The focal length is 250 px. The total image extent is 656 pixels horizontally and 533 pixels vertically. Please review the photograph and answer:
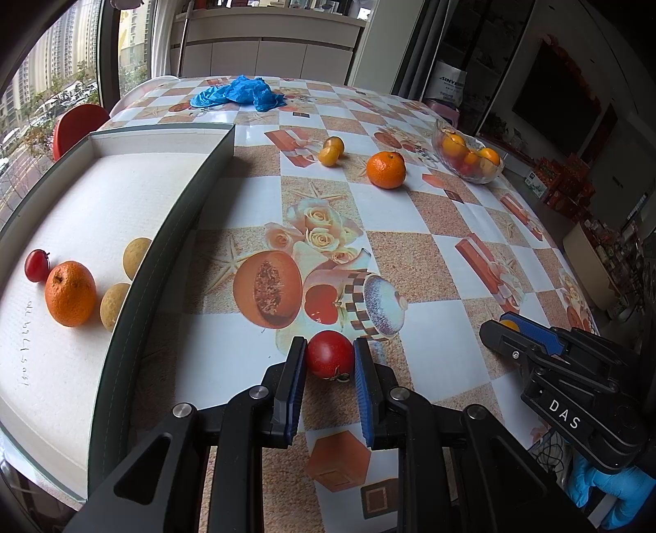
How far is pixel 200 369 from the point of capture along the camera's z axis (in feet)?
0.36

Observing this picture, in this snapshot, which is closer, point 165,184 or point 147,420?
point 147,420

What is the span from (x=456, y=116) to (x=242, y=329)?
2004 millimetres

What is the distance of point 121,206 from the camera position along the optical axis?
0.496 feet

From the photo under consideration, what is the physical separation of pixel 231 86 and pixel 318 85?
265 mm

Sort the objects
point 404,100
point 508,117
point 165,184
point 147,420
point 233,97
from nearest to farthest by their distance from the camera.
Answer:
point 147,420 → point 165,184 → point 233,97 → point 404,100 → point 508,117

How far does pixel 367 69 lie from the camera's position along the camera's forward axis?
1.12 meters

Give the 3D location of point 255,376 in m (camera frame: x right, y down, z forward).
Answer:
(-0.038, 0.048, 0.116)

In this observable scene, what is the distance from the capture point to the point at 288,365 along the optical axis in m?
0.10

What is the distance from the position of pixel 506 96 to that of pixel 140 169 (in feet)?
9.74

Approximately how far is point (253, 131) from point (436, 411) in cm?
32.5

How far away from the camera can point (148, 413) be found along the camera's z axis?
0.09 metres

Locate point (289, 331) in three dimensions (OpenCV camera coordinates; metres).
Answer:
(-0.022, 0.028, 0.135)

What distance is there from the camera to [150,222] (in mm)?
150

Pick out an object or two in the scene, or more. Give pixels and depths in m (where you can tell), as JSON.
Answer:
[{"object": "small red tomato", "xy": [37, 265]}, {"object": "shallow white box", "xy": [176, 230], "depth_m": 0.132}]

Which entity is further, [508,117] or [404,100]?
[508,117]

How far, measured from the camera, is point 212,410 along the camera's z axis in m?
0.07

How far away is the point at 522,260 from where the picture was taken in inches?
9.30
